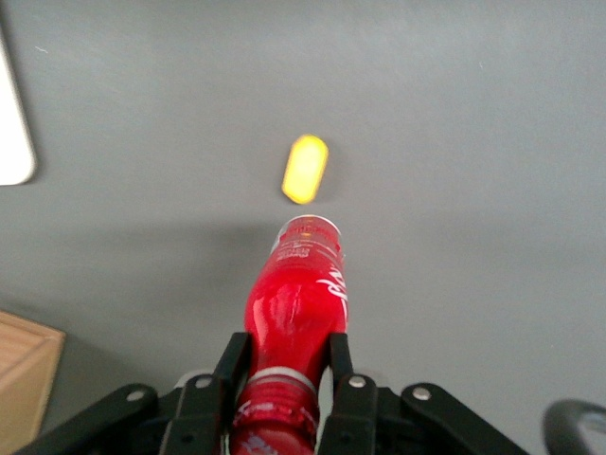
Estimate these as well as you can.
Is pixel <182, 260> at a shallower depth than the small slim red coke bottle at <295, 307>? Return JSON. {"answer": false}
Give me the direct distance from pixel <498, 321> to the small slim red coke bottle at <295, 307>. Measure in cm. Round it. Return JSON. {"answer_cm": 51}
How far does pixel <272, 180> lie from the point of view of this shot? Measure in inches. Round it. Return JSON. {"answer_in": 19}
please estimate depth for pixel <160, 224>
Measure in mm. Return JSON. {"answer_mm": 497}
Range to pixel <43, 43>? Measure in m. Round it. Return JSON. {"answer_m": 0.43}
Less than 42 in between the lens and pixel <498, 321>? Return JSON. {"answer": true}
